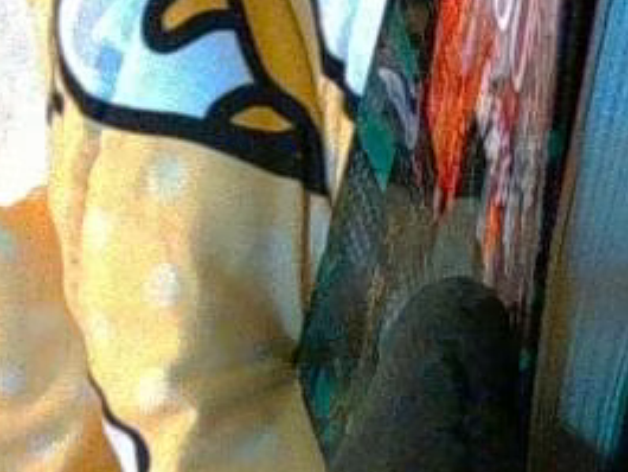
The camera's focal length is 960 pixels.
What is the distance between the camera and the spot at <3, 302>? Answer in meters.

~0.344m

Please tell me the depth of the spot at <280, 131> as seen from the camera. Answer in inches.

~9.1in

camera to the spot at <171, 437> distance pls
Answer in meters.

~0.214m

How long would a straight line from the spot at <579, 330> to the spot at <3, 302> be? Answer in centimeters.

~30.0cm

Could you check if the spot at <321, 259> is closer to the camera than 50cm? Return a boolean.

True

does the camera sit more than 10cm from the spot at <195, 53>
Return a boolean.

True

